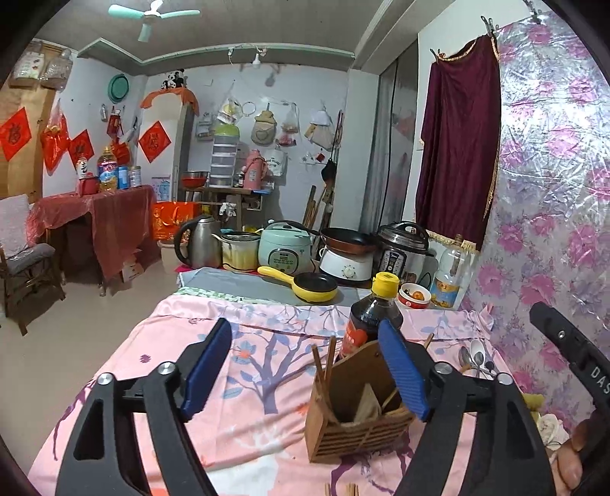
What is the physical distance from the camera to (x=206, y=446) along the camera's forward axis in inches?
9.61

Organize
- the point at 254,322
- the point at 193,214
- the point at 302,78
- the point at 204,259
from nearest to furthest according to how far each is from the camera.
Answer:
the point at 254,322 < the point at 204,259 < the point at 193,214 < the point at 302,78

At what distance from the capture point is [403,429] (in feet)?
0.861

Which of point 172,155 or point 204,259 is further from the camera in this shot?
point 172,155

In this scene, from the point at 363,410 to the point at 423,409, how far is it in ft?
0.802

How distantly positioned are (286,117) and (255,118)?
32.0 centimetres

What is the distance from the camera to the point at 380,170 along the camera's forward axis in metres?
2.167

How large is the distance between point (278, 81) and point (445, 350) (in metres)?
2.694

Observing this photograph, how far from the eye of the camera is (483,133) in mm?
556

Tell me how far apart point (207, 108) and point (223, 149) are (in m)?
0.754

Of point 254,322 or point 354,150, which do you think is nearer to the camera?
point 254,322

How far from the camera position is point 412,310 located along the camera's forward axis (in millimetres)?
700

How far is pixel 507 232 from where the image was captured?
529mm

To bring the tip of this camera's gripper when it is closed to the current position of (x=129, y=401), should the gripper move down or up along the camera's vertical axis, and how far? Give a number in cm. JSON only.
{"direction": "down", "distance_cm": 1.9}

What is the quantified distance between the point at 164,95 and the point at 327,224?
2273 millimetres

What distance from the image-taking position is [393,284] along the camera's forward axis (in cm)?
28.2

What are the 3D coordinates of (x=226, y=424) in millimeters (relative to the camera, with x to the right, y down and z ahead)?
(-128, 265, 294)

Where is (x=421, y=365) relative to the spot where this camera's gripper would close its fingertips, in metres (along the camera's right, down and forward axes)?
(0.050, 0.010, -0.046)

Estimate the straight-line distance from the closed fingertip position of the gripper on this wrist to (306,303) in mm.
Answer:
612

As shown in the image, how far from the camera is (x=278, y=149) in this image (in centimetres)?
222.9

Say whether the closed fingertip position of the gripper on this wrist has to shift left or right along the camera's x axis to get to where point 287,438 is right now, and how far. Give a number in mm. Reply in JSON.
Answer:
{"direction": "left", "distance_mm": 29}

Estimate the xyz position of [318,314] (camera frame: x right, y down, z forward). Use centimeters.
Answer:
(3.4, 15.3, 64.5)

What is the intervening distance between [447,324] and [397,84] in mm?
1965

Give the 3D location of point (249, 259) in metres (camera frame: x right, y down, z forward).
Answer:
(-0.228, -0.003, 0.921)

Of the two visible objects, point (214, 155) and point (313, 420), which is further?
point (214, 155)

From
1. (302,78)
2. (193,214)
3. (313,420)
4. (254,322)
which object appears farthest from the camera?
(302,78)

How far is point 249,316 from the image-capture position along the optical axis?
1.909ft
